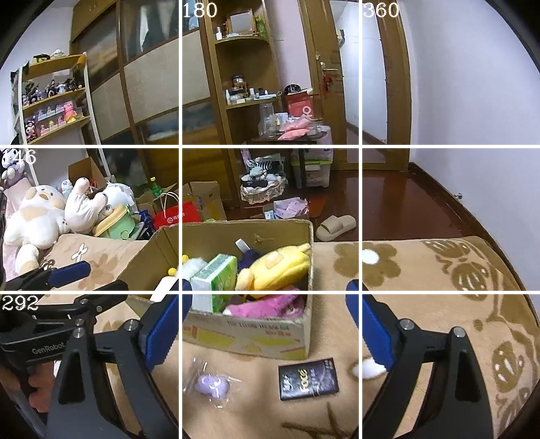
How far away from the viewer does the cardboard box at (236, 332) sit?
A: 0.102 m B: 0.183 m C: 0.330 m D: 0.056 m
B
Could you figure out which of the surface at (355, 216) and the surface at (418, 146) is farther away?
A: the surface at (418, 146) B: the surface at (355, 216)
A
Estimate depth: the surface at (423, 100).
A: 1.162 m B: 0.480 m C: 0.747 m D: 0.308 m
A
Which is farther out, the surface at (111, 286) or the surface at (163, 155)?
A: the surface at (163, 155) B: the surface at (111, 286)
A
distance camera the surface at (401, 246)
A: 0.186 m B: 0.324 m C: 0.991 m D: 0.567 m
B
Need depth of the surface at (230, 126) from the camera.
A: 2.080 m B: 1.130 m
B
